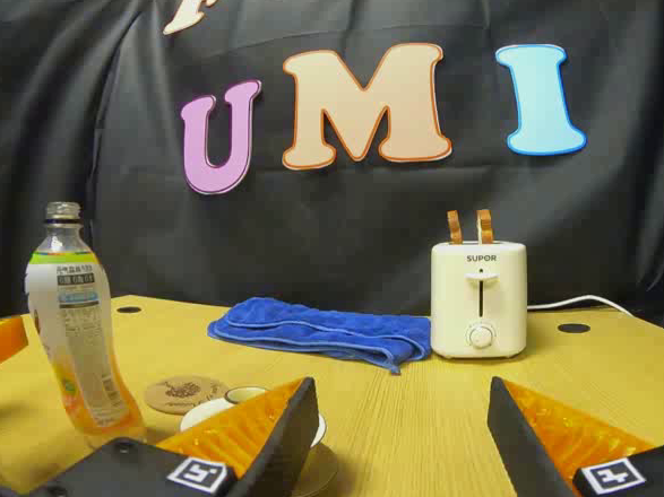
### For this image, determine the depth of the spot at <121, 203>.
That's 991mm.

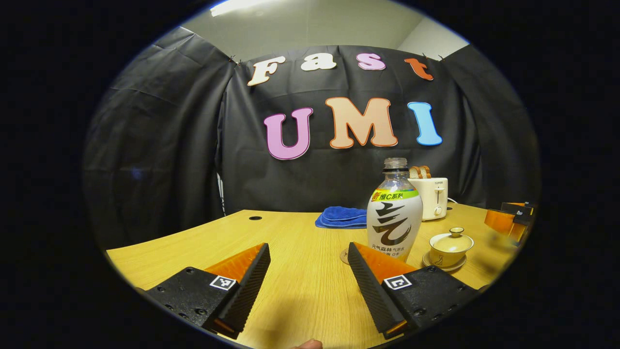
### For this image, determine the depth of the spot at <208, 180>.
That's 707mm.

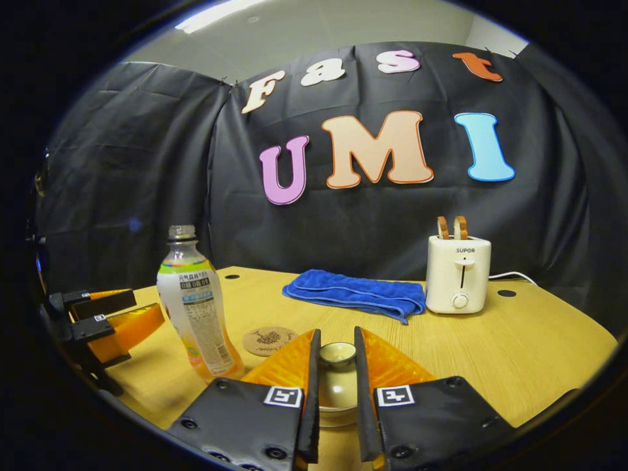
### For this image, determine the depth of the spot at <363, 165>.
That's 698mm.

